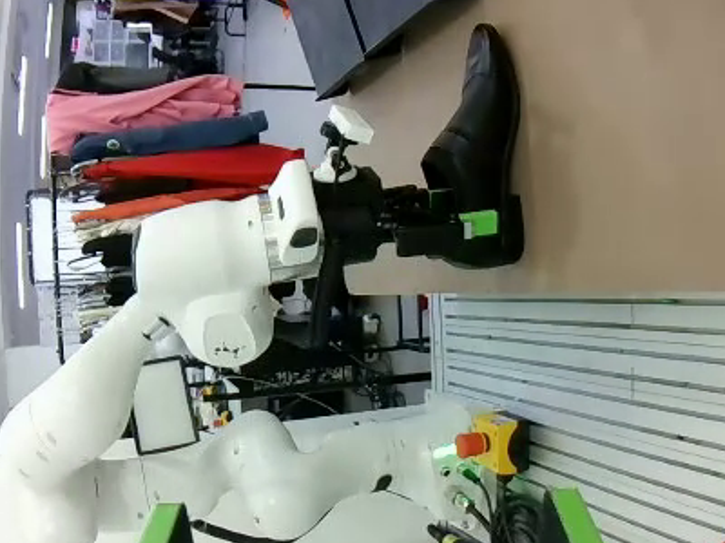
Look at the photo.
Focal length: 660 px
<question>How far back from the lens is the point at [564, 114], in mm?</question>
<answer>That's 627 millimeters.</answer>
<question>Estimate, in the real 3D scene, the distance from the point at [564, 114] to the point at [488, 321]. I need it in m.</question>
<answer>Around 0.472 meters.</answer>
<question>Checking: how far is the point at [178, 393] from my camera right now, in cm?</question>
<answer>That's 125.3 centimeters.</answer>
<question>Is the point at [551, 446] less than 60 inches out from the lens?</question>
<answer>yes</answer>
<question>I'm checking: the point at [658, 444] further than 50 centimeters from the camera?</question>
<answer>yes</answer>
